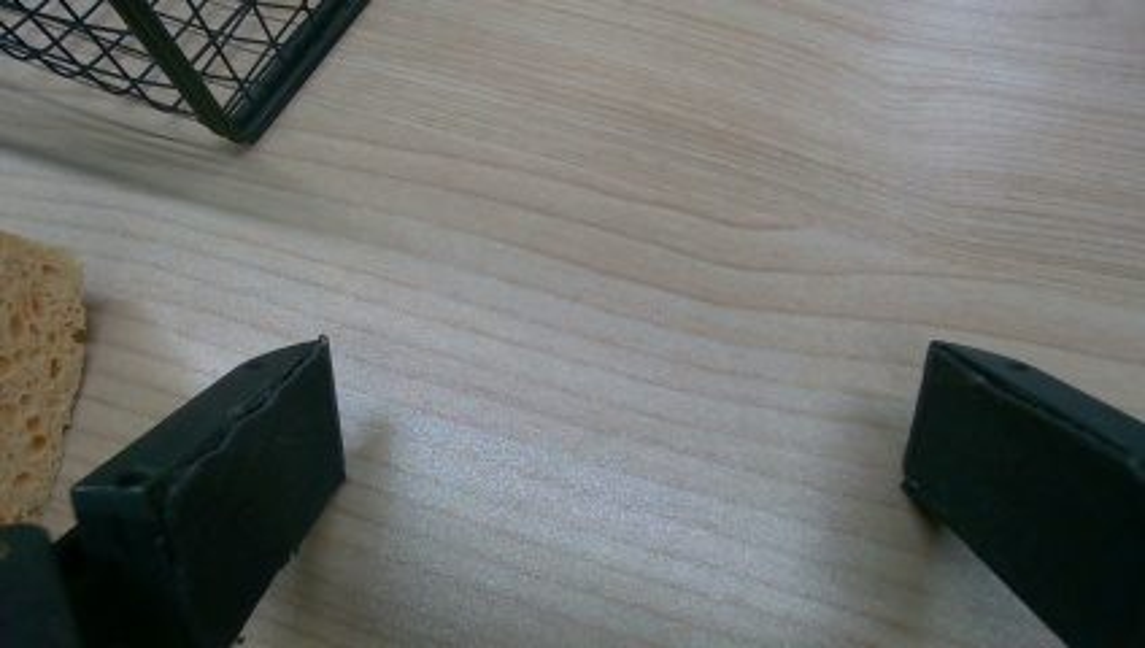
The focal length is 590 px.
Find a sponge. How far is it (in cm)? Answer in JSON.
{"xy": [33, 365], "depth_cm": 9.3}
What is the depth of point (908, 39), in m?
0.142
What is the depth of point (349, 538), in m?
0.090
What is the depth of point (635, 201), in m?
0.120
